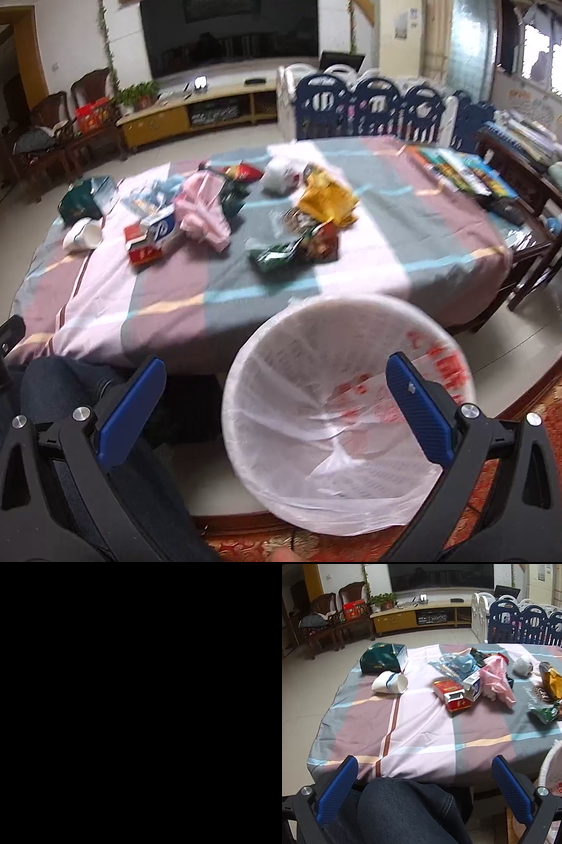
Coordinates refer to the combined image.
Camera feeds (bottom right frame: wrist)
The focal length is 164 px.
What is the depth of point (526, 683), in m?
0.450
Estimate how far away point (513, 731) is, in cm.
33.5
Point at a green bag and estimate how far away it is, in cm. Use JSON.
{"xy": [382, 658], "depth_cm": 54.5}
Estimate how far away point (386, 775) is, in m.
0.302
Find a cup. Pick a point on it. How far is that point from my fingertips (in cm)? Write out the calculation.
Where the fingertips would meet: pixel (423, 753), depth: about 13.1 cm
Cup: pixel (391, 683), depth: about 45.8 cm
Ahead = object depth - fingertip depth = 45.8 - 13.1 = 32.7 cm
Right of the fingertips: about -9.2 cm
Down from the fingertips: about -11.4 cm
Straight-line distance = sqrt(ahead^2 + right^2 + down^2) = sqrt(32.7^2 + (-9.2)^2 + (-11.4)^2) = 35.8 cm
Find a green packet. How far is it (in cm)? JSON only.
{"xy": [543, 713], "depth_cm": 31.3}
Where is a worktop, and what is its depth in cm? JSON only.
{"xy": [420, 736], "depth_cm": 35.2}
